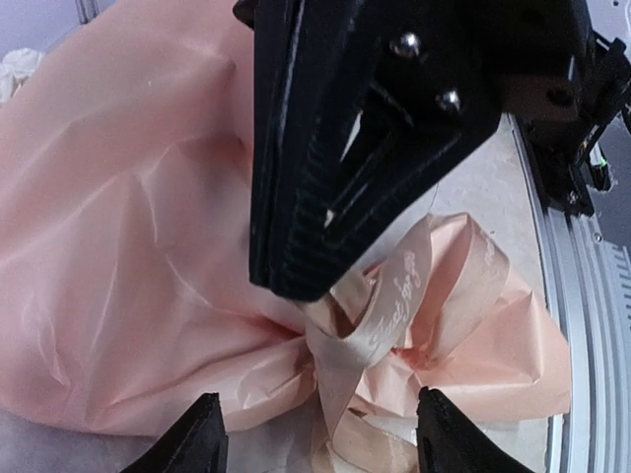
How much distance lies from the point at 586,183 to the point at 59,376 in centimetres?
47.0

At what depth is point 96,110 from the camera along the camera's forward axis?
127mm

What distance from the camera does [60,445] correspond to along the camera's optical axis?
0.14 metres

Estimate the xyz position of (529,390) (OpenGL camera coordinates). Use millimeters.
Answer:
(98, -71, -129)

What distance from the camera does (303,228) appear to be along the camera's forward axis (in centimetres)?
7.4

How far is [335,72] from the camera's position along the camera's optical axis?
60 millimetres

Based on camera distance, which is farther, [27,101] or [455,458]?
[27,101]

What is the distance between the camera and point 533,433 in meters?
0.17

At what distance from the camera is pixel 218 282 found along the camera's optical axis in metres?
0.16

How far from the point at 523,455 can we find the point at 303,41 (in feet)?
0.80

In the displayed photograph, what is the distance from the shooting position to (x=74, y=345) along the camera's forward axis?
0.13 meters

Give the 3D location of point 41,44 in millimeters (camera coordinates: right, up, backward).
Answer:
(-483, 339, -410)

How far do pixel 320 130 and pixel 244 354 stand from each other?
0.420ft

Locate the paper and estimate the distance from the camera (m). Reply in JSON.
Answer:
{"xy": [128, 245], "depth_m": 0.155}

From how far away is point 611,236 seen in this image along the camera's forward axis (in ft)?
0.88

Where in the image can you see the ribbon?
(394, 305)

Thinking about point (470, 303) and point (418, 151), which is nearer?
point (418, 151)

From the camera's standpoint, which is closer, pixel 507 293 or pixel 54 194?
pixel 54 194

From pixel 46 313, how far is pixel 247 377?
0.334ft
